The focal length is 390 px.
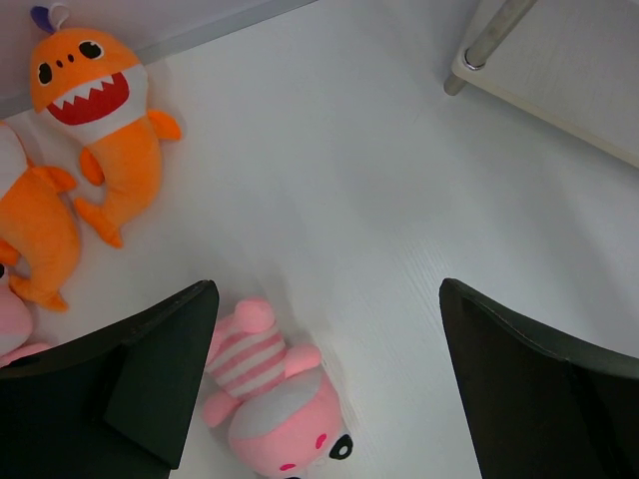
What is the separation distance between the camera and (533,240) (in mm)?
505

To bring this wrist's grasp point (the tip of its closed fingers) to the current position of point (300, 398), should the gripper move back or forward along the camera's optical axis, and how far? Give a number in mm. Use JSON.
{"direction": "forward", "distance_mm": 228}

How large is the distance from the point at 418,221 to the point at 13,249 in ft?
1.511

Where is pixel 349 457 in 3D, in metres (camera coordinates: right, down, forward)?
(0.029, 0.250, 0.444)

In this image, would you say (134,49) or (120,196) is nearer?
(120,196)

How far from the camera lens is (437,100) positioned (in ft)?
1.702

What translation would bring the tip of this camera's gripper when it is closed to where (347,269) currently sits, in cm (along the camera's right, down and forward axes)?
(2.7, 1.7, 32.5)

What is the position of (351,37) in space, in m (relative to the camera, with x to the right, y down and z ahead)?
(0.036, -0.271, 0.518)

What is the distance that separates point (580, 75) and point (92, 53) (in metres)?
0.554

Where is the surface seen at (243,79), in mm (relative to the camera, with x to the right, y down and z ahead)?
(-104, -205, 494)

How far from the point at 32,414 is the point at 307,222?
42.2 cm

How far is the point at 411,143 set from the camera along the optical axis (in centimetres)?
50.6

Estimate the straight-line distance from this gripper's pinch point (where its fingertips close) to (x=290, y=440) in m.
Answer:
0.273

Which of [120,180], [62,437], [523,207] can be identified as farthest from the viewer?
[523,207]

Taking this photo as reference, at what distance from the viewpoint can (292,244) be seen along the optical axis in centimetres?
47.2

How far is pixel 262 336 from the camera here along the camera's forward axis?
15.36 inches

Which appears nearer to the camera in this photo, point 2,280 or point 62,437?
point 62,437

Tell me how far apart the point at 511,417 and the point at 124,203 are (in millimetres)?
435

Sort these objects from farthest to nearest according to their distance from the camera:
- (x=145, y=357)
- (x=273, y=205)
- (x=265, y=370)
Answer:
(x=273, y=205), (x=265, y=370), (x=145, y=357)

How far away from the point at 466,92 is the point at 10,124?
0.572 m

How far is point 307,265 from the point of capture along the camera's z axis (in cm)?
47.0

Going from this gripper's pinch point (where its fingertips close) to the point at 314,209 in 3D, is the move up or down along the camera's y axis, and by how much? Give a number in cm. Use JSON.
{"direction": "up", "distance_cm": 5.7}

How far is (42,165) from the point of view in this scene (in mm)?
453

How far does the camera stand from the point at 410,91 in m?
0.517

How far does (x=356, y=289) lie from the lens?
18.59 inches

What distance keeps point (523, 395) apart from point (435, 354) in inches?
16.15

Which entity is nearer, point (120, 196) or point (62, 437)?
point (62, 437)
